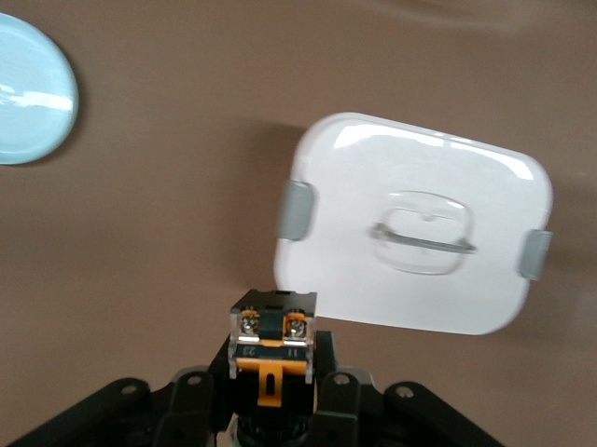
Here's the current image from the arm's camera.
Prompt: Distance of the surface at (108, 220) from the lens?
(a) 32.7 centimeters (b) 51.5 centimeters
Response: (b) 51.5 centimeters

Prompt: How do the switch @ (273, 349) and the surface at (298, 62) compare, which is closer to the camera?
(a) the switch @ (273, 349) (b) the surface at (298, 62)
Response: (a) the switch @ (273, 349)

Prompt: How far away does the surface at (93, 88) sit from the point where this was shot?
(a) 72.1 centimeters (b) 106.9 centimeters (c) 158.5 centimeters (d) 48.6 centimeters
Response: (d) 48.6 centimeters

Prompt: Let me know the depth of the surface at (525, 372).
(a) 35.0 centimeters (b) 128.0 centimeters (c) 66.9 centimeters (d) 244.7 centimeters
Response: (c) 66.9 centimeters

